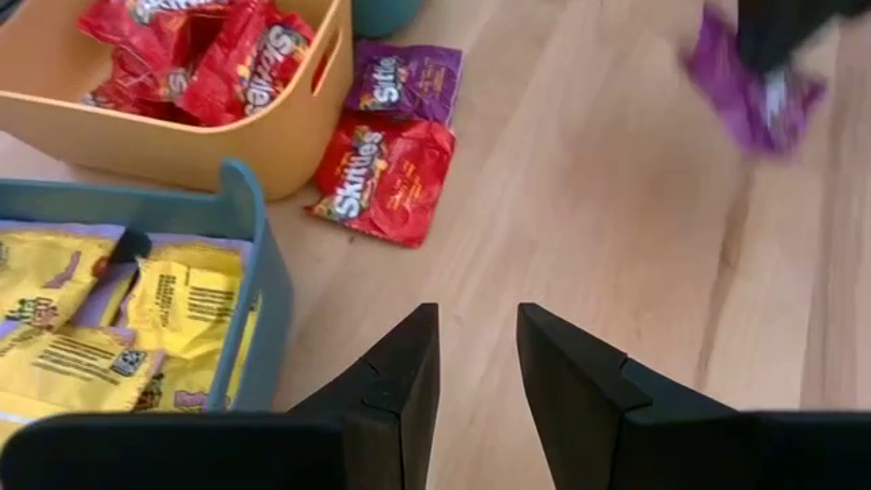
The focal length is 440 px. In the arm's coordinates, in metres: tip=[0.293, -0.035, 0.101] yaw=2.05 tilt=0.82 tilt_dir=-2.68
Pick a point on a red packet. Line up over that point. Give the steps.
Red packet: pixel (377, 177)
Where the gripper would land: (457, 396)
Error right in the picture ≈ -0.044 m
Error up in the picture ≈ 0.117 m
Picture right, in the arm's axes = (cos(yaw), sin(yaw)) = (cos(2.05), sin(2.05)) = (-0.461, 0.887)
Picture up, in the arm's axes = (-sin(yaw), cos(yaw)) = (-0.887, -0.461)
Move = error right * picture right + error up * picture up = -0.044 * (-0.461, 0.887) + 0.117 * (-0.887, -0.461) = (-0.083, -0.093) m
Goal = tip + move = (0.293, -0.035) + (-0.083, -0.093) = (0.210, -0.128) m
Length of the move = sqrt((-0.083)^2 + (-0.093)^2) = 0.125 m
Lined up before moving (within 0.02 m)? 0.125 >= 0.02, so no
